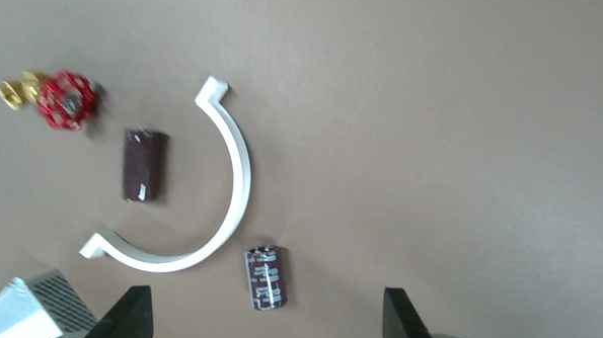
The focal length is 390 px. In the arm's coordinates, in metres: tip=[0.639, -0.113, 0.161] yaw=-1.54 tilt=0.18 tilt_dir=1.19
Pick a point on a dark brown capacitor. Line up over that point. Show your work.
Dark brown capacitor: at (267, 278)
Where the gripper would land: (314, 230)
Offset right in the image ≈ -0.036 m
Offset up in the image ≈ -0.034 m
Image right, in the arm's axes = (cos(yaw), sin(yaw)) = (cos(-1.54), sin(-1.54)) = (0.031, -1.000)
Image up, in the arm's axes = (-sin(yaw), cos(yaw)) = (1.000, 0.031)
Move = offset right · image right + offset up · image up = -0.036 · (0.031, -1.000) + (-0.034) · (1.000, 0.031) = (-0.035, 0.035) m
New position = tip + move = (0.639, -0.113) + (-0.035, 0.035) = (0.604, -0.078) m
Distance to move = √((-0.035)² + 0.035²) = 0.049 m
Already lined up (within 0.02 m)? 0.049 ≥ 0.02, so no
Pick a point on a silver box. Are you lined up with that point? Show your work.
Silver box: at (27, 305)
Where the gripper would land: (314, 230)
Offset right in the image ≈ -0.251 m
Offset up in the image ≈ -0.062 m
Image right, in the arm's axes = (cos(yaw), sin(yaw)) = (cos(-1.54), sin(-1.54)) = (0.031, -1.000)
Image up, in the arm's axes = (-sin(yaw), cos(yaw)) = (1.000, 0.031)
Move = offset right · image right + offset up · image up = -0.251 · (0.031, -1.000) + (-0.062) · (1.000, 0.031) = (-0.070, 0.249) m
New position = tip + move = (0.639, -0.113) + (-0.070, 0.249) = (0.569, 0.136) m
Distance to move = √((-0.070)² + 0.249²) = 0.259 m
Lined up (within 0.02 m)? 0.259 ≥ 0.02, so no
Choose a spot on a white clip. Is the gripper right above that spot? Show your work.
White clip: at (242, 181)
Where the gripper would land: (314, 230)
Offset right in the image ≈ -0.055 m
Offset up in the image ≈ 0.044 m
Image right, in the arm's axes = (cos(yaw), sin(yaw)) = (cos(-1.54), sin(-1.54)) = (0.031, -1.000)
Image up, in the arm's axes = (-sin(yaw), cos(yaw)) = (1.000, 0.031)
Move = offset right · image right + offset up · image up = -0.055 · (0.031, -1.000) + 0.044 · (1.000, 0.031) = (0.042, 0.056) m
New position = tip + move = (0.639, -0.113) + (0.042, 0.056) = (0.681, -0.057) m
Distance to move = √(0.042² + 0.056²) = 0.070 m
Lined up (within 0.02 m)? 0.070 ≥ 0.02, so no
